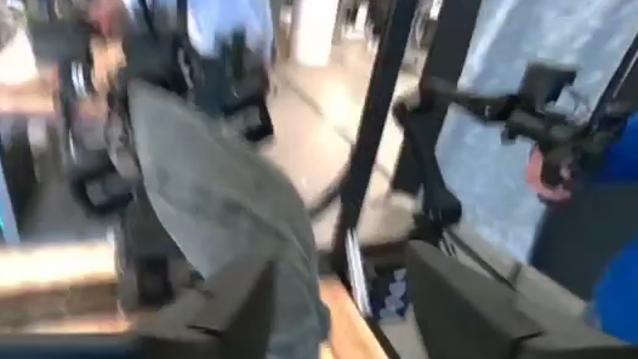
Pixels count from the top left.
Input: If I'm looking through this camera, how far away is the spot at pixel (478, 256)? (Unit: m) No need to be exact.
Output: Looks like 2.64 m.
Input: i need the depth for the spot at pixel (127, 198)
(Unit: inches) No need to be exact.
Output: I'd estimate 15 in.
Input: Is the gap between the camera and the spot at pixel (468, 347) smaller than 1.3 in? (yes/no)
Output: No.
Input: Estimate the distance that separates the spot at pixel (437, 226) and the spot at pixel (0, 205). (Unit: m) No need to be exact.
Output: They're about 1.81 m apart.
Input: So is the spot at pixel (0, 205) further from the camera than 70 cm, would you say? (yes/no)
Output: Yes.
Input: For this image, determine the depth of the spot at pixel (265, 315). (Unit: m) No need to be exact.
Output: Its depth is about 0.09 m.
